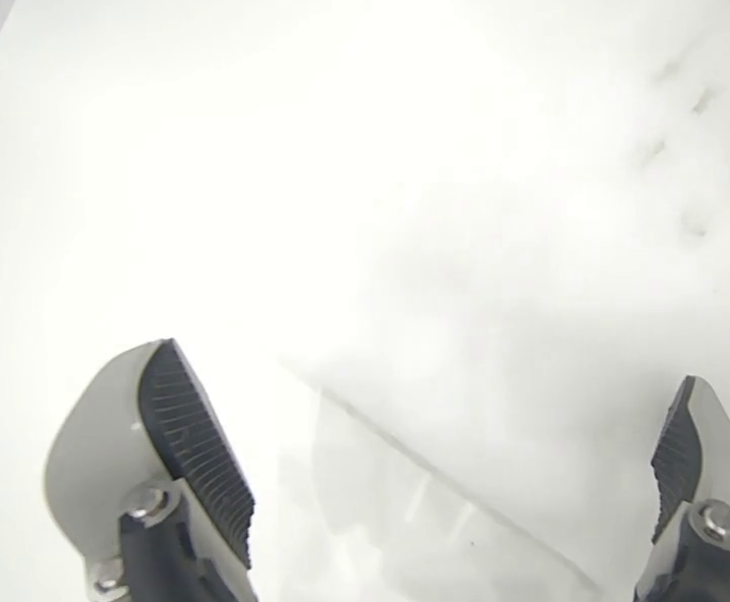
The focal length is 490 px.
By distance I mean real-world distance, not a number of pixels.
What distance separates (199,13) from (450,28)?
11.0 centimetres

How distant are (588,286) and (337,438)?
0.092 m

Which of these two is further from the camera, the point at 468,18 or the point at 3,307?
the point at 3,307

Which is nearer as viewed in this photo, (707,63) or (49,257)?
(707,63)

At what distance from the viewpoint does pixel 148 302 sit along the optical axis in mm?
206

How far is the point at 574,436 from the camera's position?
124 mm

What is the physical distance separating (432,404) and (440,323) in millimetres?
25

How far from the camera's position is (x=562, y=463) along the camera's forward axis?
124 mm

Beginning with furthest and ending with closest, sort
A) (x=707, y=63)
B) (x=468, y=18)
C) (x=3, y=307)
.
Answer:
(x=3, y=307), (x=468, y=18), (x=707, y=63)

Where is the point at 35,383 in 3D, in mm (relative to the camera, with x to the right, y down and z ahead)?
(-146, 37, 233)

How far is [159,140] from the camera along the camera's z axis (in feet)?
0.704

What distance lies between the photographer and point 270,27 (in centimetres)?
19.4

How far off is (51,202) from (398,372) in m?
0.188

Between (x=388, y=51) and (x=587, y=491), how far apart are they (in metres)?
0.151

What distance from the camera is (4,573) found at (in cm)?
23.1

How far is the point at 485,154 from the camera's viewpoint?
0.482 ft

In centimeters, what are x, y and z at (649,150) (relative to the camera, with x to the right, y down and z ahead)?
(7.6, -4.2, 12.4)

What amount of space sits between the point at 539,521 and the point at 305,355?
92 mm

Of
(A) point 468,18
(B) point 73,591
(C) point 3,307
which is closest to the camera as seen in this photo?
(A) point 468,18

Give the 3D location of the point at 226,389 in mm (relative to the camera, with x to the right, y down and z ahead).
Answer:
(-50, 32, 183)

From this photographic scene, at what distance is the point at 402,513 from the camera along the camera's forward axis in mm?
145

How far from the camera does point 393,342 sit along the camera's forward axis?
154 mm

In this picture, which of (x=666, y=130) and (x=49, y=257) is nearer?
(x=666, y=130)
